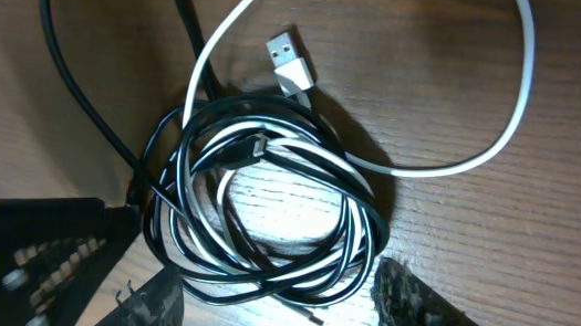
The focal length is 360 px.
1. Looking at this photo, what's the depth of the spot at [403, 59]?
149 millimeters
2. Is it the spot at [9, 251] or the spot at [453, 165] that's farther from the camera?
the spot at [453, 165]
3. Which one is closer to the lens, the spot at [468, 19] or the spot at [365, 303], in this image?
the spot at [468, 19]
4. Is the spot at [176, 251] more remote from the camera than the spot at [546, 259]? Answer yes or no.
yes
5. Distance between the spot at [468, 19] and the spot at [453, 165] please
57 millimeters
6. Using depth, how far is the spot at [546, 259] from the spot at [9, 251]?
210 millimeters
